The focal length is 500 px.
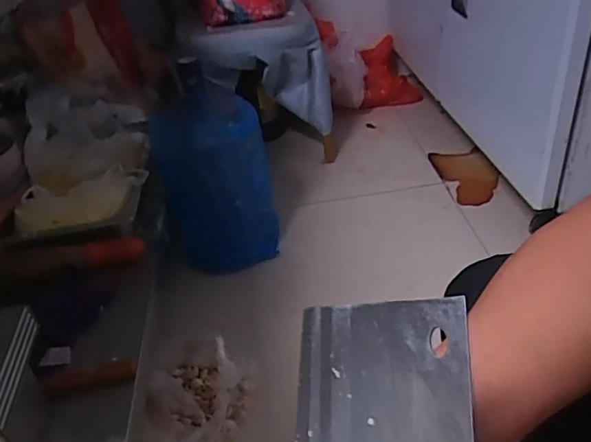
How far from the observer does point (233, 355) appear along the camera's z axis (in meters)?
0.96

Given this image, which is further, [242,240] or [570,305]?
[242,240]

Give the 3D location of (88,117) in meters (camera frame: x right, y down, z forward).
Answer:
(-0.532, -0.268, 1.286)

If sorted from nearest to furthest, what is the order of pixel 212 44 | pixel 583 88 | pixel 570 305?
pixel 570 305 → pixel 583 88 → pixel 212 44

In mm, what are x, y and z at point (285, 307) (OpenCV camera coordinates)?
(-22, 194, 1127)

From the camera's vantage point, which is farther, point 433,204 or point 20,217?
point 433,204

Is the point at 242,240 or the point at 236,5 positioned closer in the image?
the point at 242,240

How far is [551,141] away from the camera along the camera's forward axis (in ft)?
3.19

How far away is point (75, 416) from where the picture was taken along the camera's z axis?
0.79m

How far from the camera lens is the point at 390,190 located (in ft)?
4.78

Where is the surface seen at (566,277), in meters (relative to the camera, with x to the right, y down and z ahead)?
(0.176, 0.037, 0.323)

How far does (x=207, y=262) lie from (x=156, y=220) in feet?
0.51

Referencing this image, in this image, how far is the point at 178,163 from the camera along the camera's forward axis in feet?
3.67

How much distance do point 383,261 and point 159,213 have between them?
57.2 cm

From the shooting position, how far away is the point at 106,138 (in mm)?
1282

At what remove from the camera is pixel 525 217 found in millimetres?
1301

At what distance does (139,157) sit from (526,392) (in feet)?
3.65

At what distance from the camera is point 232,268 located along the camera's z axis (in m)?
1.22

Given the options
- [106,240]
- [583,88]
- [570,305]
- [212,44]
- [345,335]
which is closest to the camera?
[345,335]

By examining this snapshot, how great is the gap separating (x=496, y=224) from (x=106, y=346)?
0.98 metres

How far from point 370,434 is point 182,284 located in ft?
3.01

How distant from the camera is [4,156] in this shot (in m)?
1.23

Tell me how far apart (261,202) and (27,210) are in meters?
0.50
